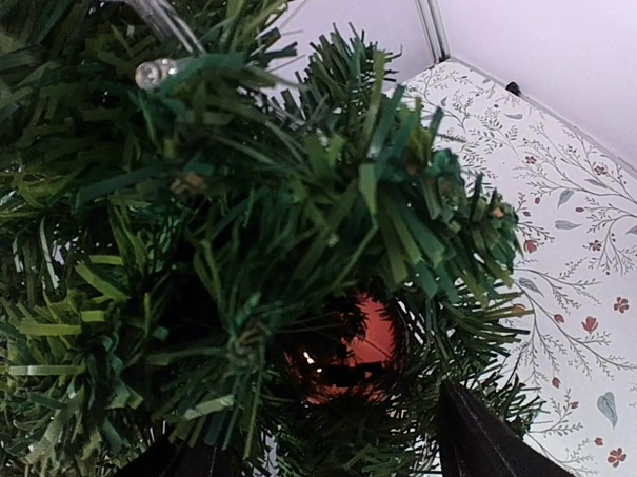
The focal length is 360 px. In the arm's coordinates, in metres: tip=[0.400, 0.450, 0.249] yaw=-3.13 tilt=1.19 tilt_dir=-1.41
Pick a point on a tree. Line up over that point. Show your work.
Tree: pixel (191, 229)
Going straight down, the gripper lands at: (333, 406)
Error right in the image ≈ -0.005 m
Error up in the image ≈ 0.021 m
Image right, in the arm's axes = (cos(yaw), sin(yaw)) = (cos(-3.13), sin(-3.13)) = (-1.000, -0.012)
Image up, in the arm's axes = (-sin(yaw), cos(yaw)) = (0.012, -1.000)
Move = error right × image right + error up × image up = -0.005 × (-1.000, -0.012) + 0.021 × (0.012, -1.000) = (0.005, -0.021) m
Goal = tip + move = (0.400, 0.450) + (0.005, -0.021) = (0.405, 0.429) m
Distance to move = √(0.005² + (-0.021)²) = 0.022 m
Lined up before the move (within 0.02 m)? 0.022 ≥ 0.02, so no
